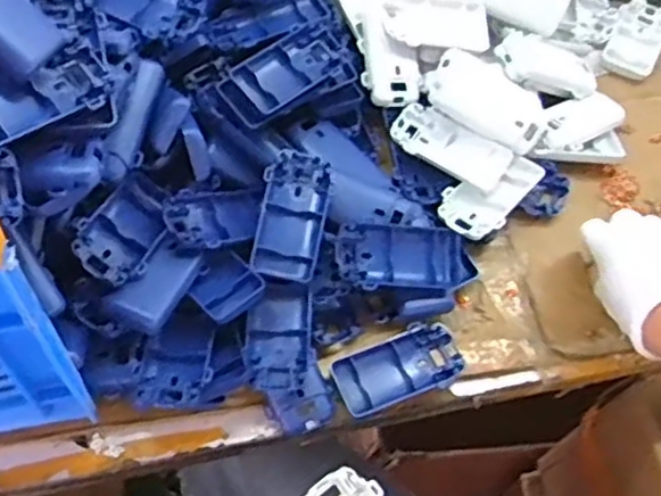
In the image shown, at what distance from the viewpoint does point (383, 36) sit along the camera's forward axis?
628mm

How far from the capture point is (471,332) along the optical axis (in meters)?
0.588

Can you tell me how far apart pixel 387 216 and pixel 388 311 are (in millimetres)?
71

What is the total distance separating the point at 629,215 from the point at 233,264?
29.1 centimetres

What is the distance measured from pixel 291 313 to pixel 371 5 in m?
0.265

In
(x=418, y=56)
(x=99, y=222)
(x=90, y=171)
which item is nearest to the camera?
(x=90, y=171)

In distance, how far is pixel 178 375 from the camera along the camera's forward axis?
20.50 inches

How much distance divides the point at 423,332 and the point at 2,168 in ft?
1.047

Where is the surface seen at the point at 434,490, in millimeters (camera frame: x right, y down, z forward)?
(142, 334, 1083)

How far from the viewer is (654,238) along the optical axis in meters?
0.567

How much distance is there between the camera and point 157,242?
1.736 feet

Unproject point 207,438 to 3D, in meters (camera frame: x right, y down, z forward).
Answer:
(-0.087, 0.135, 0.548)

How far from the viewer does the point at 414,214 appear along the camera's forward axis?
23.45 inches

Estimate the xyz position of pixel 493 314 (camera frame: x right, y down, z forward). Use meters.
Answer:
(0.123, 0.050, 0.598)

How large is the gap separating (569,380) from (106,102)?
0.386 m

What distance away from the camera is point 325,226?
586mm

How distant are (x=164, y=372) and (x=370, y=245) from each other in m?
0.172

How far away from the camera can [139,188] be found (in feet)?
1.817

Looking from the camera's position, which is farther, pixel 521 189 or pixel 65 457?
pixel 521 189

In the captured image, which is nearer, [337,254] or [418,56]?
[337,254]

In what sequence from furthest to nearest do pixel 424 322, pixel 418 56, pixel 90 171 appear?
1. pixel 418 56
2. pixel 424 322
3. pixel 90 171

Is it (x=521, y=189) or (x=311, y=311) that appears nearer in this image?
(x=311, y=311)

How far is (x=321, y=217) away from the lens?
0.562 metres
